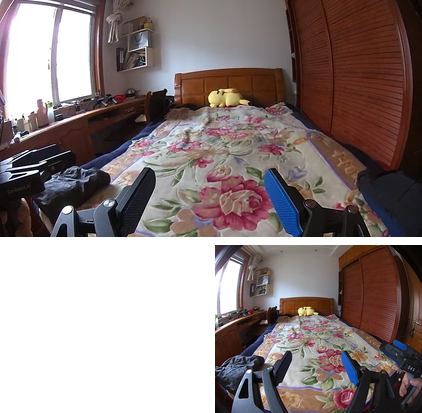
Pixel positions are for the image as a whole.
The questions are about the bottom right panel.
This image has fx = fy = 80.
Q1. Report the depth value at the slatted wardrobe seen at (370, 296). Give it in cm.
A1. 84.8 cm.

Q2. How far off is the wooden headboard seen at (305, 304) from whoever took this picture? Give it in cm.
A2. That's 180.5 cm.

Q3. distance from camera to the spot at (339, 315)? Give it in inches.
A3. Roughly 81.5 in.

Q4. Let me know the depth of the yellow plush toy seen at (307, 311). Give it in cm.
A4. The depth is 167.1 cm.

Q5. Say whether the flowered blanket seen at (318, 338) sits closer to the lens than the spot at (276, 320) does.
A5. yes

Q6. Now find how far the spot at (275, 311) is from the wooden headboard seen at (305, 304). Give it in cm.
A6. Just about 71.6 cm.

